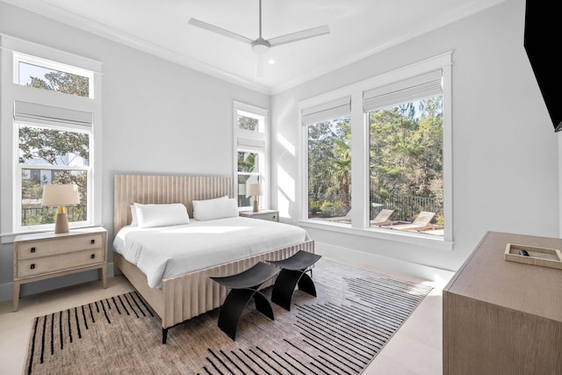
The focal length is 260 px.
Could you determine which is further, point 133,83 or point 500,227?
point 133,83

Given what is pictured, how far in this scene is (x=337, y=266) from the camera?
12.0ft

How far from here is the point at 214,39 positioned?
3.49 m

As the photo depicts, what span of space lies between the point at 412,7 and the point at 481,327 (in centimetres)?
327

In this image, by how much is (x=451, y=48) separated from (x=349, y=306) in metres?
3.10

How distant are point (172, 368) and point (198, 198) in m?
2.74

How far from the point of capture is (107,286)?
9.75 feet

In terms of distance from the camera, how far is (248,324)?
2182mm

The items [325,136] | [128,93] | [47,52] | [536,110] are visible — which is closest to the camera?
[536,110]

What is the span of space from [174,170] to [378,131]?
10.3 ft

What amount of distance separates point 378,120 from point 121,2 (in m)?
3.44

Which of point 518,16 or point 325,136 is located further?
point 325,136

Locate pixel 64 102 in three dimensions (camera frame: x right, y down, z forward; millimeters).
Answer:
(-2527, -995, 2990)

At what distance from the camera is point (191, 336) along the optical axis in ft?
6.59

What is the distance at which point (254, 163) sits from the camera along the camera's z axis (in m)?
5.13

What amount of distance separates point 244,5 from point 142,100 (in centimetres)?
191

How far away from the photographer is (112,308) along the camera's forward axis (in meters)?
2.45

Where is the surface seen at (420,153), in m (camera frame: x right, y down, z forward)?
(1.81, -0.45, 3.33)

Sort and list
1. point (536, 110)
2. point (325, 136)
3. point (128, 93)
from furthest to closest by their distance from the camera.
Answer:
point (325, 136) → point (128, 93) → point (536, 110)

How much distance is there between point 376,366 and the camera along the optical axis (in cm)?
171

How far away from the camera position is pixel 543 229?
2.43 meters

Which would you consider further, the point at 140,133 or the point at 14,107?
the point at 140,133

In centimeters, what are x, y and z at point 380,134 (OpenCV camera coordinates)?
(145, -77, 372)
